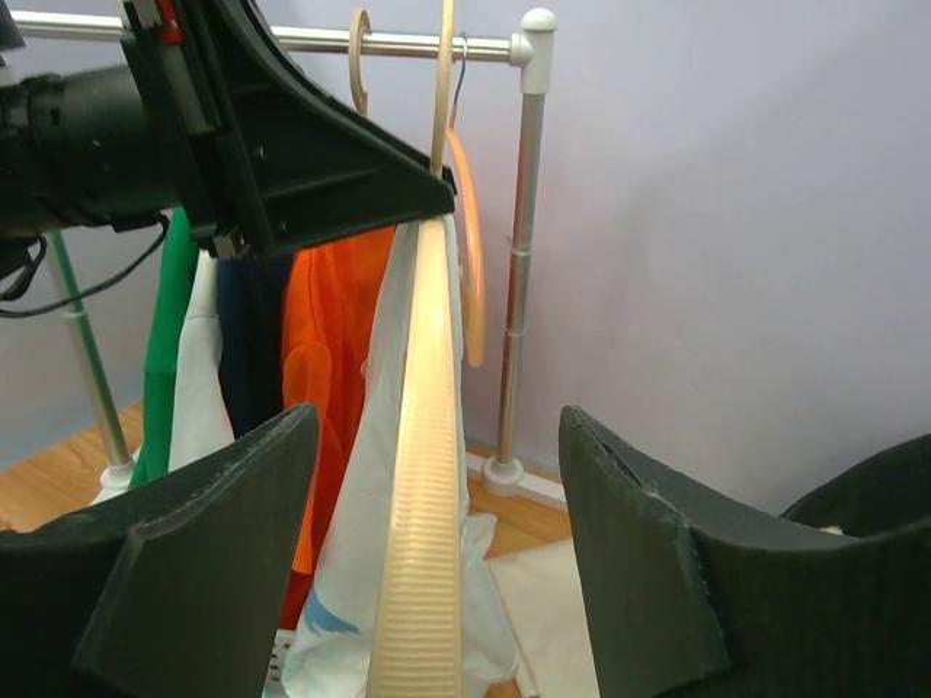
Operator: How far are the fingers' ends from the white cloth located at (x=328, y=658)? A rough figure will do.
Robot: 37 centimetres
